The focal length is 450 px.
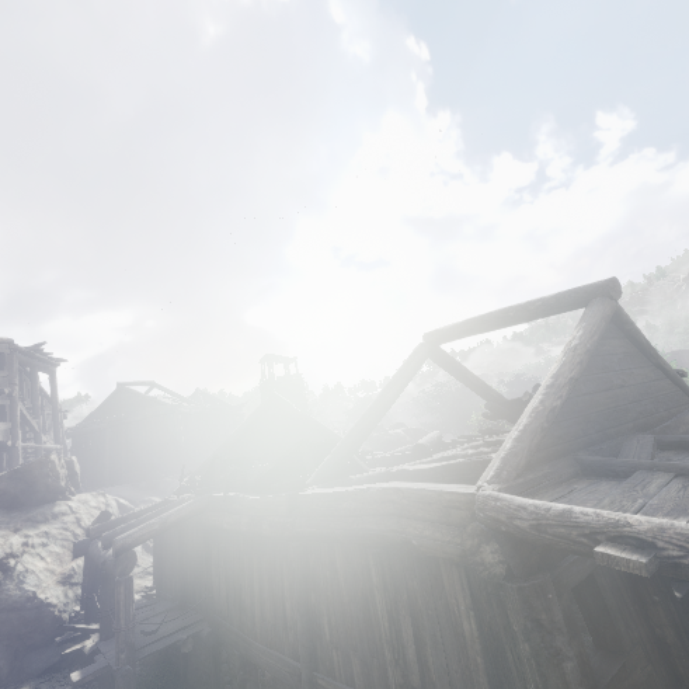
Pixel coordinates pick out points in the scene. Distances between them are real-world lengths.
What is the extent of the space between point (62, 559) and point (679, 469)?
20.3 meters

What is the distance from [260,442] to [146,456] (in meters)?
23.1

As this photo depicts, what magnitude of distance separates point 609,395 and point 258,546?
7702 millimetres

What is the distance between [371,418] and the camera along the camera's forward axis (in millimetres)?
10539

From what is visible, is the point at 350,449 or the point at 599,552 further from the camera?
the point at 350,449

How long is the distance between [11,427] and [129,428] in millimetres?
14278

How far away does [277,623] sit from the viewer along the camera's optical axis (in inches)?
367

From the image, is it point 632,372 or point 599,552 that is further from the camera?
point 632,372

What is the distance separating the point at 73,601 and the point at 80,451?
2489 cm

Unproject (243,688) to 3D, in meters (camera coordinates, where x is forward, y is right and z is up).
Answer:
(10.32, -2.24, -7.52)

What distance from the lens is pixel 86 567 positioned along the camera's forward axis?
16157 mm

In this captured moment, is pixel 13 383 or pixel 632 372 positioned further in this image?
pixel 13 383

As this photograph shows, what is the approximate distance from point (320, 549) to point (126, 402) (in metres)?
35.7

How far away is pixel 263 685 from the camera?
1271cm

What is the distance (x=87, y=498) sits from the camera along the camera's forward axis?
20.9 metres

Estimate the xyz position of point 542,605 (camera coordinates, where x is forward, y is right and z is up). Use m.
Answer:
(4.89, 2.04, -2.69)

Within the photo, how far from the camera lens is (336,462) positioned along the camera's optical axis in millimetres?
9695

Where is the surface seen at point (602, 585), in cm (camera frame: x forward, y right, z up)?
(588, 321, -300)

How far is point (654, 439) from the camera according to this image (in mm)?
7263

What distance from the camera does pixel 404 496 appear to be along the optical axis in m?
6.50

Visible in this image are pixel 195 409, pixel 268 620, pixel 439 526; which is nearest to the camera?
pixel 439 526

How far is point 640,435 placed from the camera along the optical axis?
24.6 feet

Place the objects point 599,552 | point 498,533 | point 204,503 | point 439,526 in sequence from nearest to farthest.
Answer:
point 599,552 < point 498,533 < point 439,526 < point 204,503
